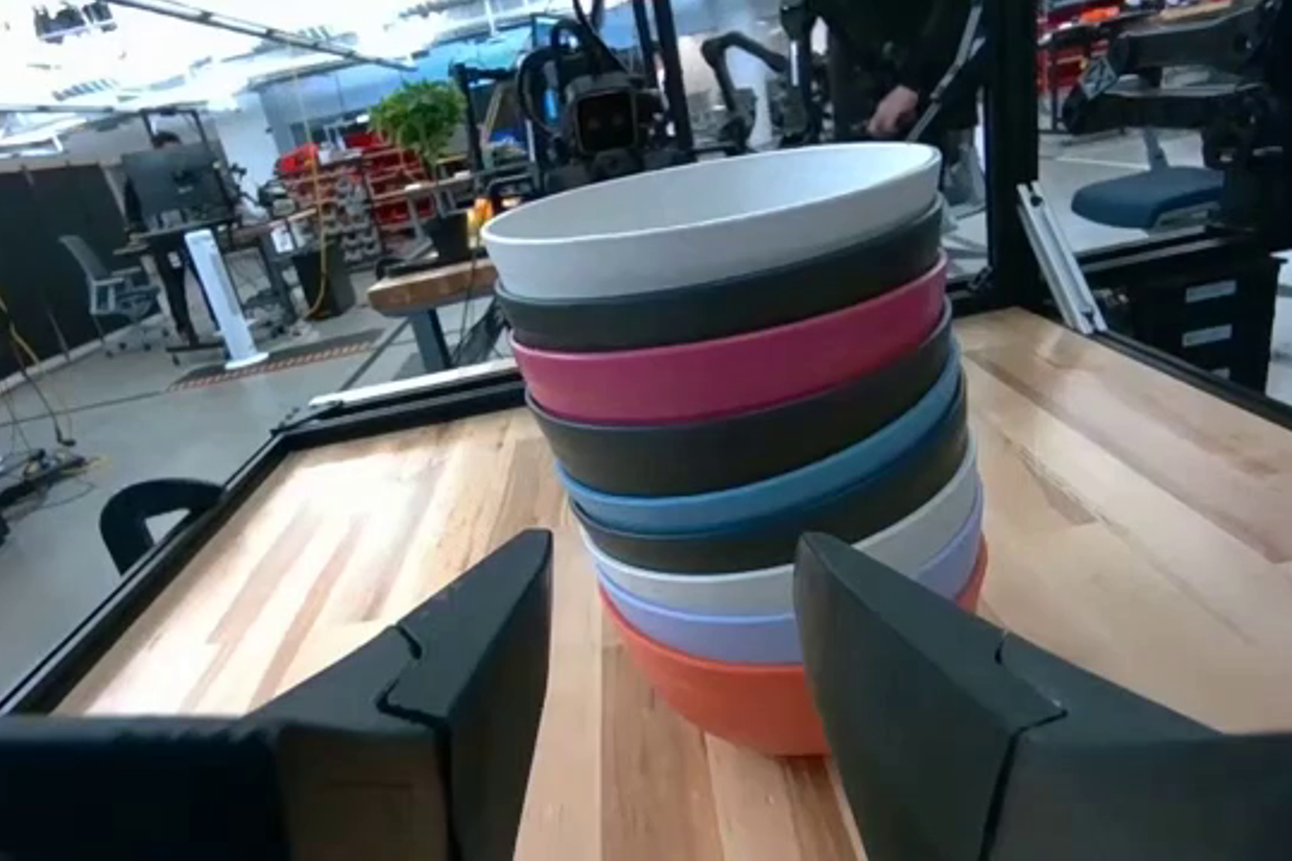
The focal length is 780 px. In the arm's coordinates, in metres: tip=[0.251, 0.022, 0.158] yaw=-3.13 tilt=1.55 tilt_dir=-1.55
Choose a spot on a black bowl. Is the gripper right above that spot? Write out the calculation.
Black bowl: at (741, 305)
Spot straight below the gripper: below the image
Error right in the image ≈ 0.025 m
Error up in the image ≈ 0.106 m
Image right, in the arm's axes = (cos(yaw), sin(yaw)) = (cos(-3.13), sin(-3.13)) = (-1.000, -0.012)
Image up, in the arm's axes = (-sin(yaw), cos(yaw)) = (0.012, -1.000)
Move = error right × image right + error up × image up = 0.025 × (-1.000, -0.012) + 0.106 × (0.012, -1.000) = (-0.024, -0.106) m
New position = tip + move = (0.251, 0.022) + (-0.024, -0.106) = (0.227, -0.084) m
Distance to move = √((-0.024)² + (-0.106)²) = 0.109 m
Lined up (within 0.02 m)? 0.109 ≥ 0.02, so no
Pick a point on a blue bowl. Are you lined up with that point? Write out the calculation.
Blue bowl: at (672, 514)
Spot straight below the gripper: below the image
Error right in the image ≈ -0.005 m
Error up in the image ≈ 0.119 m
Image right, in the arm's axes = (cos(yaw), sin(yaw)) = (cos(-3.13), sin(-3.13)) = (-1.000, -0.012)
Image up, in the arm's axes = (-sin(yaw), cos(yaw)) = (0.012, -1.000)
Move = error right × image right + error up × image up = -0.005 × (-1.000, -0.012) + 0.119 × (0.012, -1.000) = (0.006, -0.119) m
New position = tip + move = (0.251, 0.022) + (0.006, -0.119) = (0.257, -0.097) m
Distance to move = √(0.006² + (-0.119)²) = 0.119 m
Lined up (within 0.02 m)? 0.119 ≥ 0.02, so no
